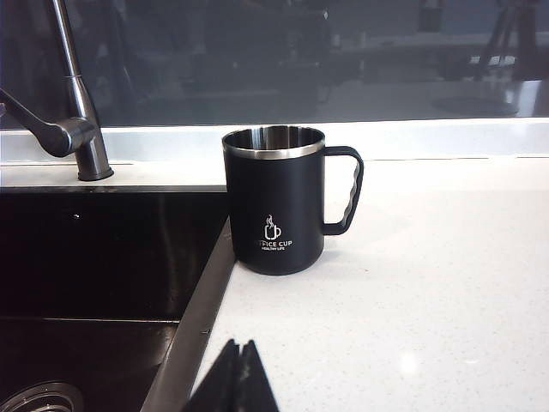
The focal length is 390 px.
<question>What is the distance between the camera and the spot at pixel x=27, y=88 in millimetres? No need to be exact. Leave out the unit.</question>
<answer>611</answer>
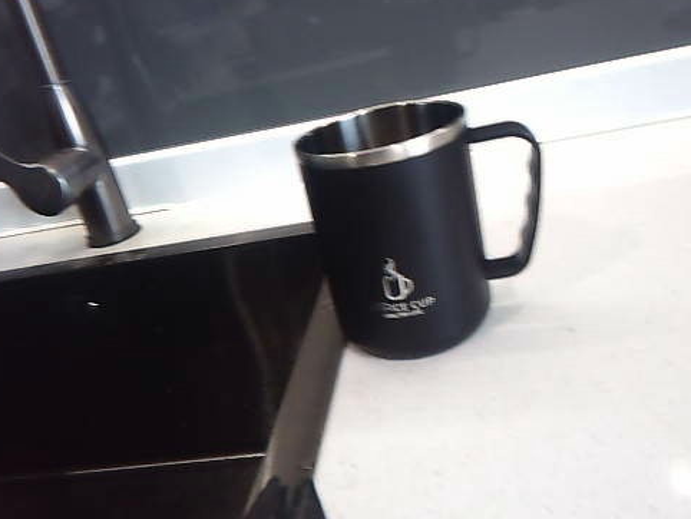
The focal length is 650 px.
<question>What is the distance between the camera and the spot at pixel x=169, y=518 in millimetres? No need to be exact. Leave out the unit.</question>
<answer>547</answer>
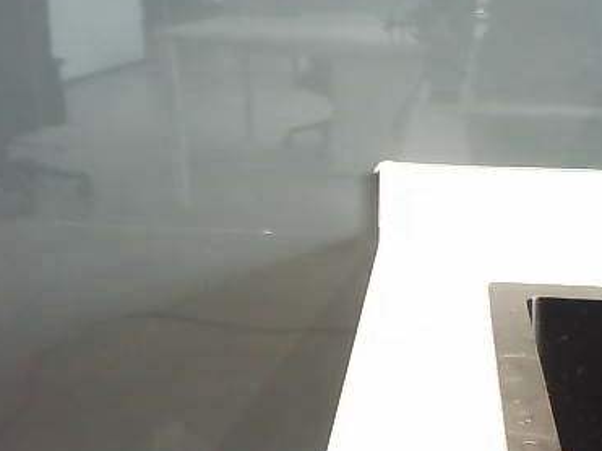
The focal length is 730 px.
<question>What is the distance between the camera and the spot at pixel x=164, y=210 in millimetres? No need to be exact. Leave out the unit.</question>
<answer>689</answer>
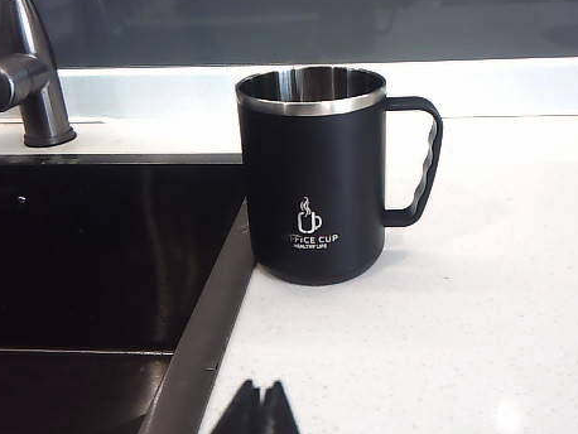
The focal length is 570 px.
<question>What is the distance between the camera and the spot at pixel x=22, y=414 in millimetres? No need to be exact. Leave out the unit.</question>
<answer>537</answer>
